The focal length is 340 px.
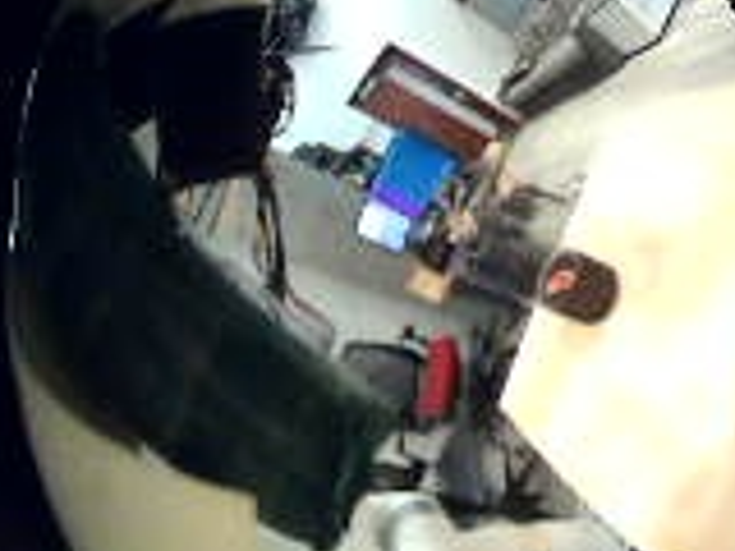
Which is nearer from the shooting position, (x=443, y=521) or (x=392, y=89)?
(x=443, y=521)

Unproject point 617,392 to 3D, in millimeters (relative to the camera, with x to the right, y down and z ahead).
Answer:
(335, 186, 404)

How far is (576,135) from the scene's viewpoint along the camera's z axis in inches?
94.47

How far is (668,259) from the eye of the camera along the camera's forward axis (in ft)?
1.205

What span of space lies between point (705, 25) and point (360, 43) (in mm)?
3558

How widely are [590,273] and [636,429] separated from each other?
0.256 metres

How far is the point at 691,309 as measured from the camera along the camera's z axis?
30.2cm

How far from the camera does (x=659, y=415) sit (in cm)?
31.4

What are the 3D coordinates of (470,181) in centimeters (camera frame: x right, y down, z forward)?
(44.5, -43.8, 159.1)

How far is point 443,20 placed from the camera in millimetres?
3765

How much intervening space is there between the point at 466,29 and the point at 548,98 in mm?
1424

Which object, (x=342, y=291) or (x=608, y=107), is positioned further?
(x=342, y=291)

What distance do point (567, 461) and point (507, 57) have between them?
4.645 meters

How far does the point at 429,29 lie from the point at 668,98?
321.2 centimetres

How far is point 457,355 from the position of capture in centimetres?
199.4

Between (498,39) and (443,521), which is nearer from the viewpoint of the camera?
(443,521)

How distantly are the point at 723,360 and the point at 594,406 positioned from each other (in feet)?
0.792

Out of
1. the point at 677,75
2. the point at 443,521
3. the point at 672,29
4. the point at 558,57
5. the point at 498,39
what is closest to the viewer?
the point at 443,521

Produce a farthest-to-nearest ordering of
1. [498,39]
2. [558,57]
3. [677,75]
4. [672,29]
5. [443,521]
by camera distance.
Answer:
[498,39] > [558,57] > [672,29] > [677,75] > [443,521]

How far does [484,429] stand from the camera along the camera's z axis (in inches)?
89.15

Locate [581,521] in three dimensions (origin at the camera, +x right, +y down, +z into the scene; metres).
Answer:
(0.261, 0.400, 0.415)

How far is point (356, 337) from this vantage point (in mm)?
2886

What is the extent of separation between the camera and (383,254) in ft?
9.746
